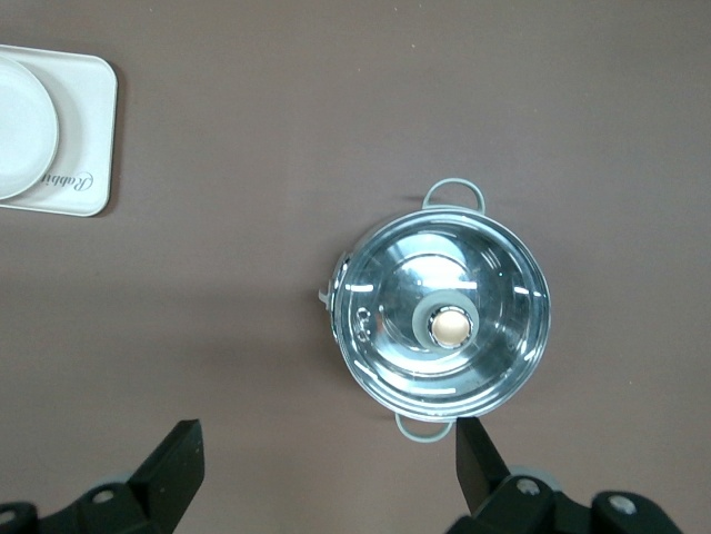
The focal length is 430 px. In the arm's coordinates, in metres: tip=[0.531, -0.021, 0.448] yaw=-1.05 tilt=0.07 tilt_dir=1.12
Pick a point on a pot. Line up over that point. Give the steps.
Pot: at (438, 303)
Spot straight below the gripper: (357, 303)
Gap right in the image ≈ 0.085 m
Gap up in the image ≈ 0.007 m
Image right, in the arm's axes = (cos(yaw), sin(yaw)) = (cos(-1.05), sin(-1.05)) = (0.498, -0.867)
Image up, in the arm's axes = (-sin(yaw), cos(yaw)) = (0.867, 0.498)
Move = gap right · image right + gap up · image up = 0.085 · (0.498, -0.867) + 0.007 · (0.867, 0.498) = (0.048, -0.070) m
New position = tip + move = (0.531, -0.021) + (0.048, -0.070) = (0.579, -0.091) m
Distance to move = √(0.048² + (-0.070)²) = 0.085 m
Lined up before the move (within 0.02 m)? 0.085 ≥ 0.02, so no
